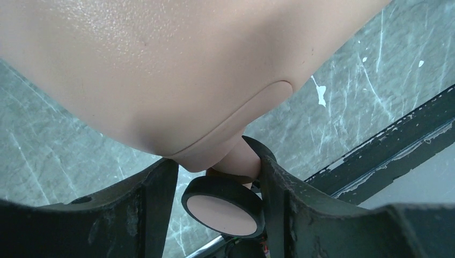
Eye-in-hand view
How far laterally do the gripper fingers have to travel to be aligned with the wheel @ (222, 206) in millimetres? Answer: right by 4 millimeters
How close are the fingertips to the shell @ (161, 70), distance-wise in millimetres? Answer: 79 millimeters
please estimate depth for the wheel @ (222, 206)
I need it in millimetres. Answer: 141 millimeters
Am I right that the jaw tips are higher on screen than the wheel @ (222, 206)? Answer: yes
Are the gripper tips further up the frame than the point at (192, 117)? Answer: no
